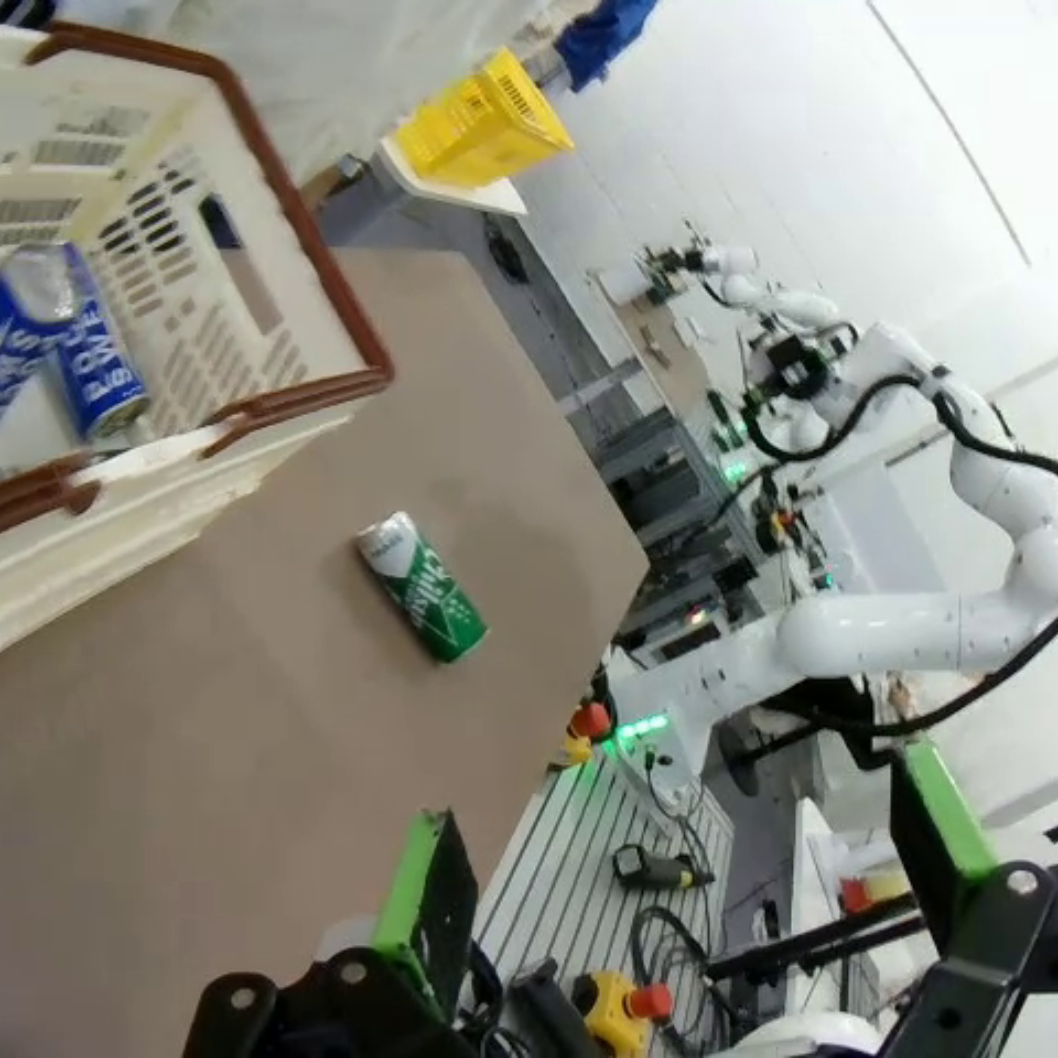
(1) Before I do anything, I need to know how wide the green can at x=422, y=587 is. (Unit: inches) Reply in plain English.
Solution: The physical width of the green can at x=422, y=587 comes out to 2.1 in.
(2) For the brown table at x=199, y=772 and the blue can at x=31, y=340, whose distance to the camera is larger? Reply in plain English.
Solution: Of the brown table at x=199, y=772 and the blue can at x=31, y=340, the one sitting further away is the brown table.
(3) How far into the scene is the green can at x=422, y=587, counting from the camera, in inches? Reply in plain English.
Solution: In this image, the depth of the green can at x=422, y=587 is roughly 25.7 in.
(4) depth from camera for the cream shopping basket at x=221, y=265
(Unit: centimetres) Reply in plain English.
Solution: The distance between the lens and the cream shopping basket at x=221, y=265 is 42.2 cm.
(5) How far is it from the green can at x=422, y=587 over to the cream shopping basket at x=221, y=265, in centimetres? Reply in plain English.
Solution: The estimated distance from the cream shopping basket at x=221, y=265 to the green can at x=422, y=587 is 31.9 cm.
